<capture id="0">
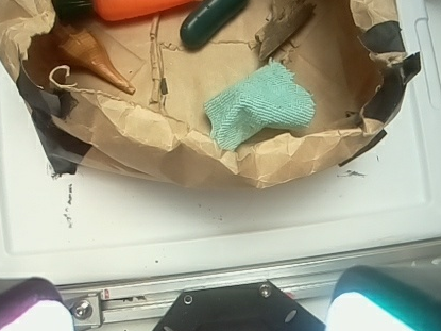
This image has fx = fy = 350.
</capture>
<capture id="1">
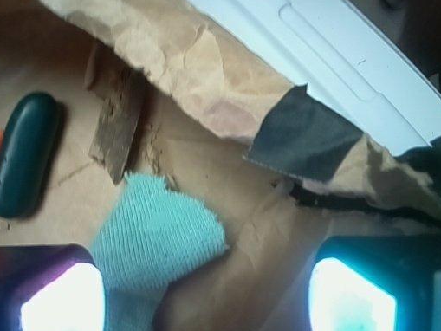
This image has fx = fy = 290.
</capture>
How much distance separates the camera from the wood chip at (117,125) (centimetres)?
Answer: 17.3 cm, roughly.
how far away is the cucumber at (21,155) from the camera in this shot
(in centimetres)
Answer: Close to 15.9 cm.
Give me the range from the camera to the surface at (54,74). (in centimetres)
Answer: 18.2 cm or so.
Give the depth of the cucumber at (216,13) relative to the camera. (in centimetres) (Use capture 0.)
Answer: Depth: 30.7 cm.
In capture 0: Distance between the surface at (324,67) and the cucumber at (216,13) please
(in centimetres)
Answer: I'd say 10.9 cm.
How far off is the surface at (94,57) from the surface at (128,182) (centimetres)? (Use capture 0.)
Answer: Around 11.3 cm, point to point.
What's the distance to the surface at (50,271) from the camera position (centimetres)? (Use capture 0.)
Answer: Maybe 29.3 cm.
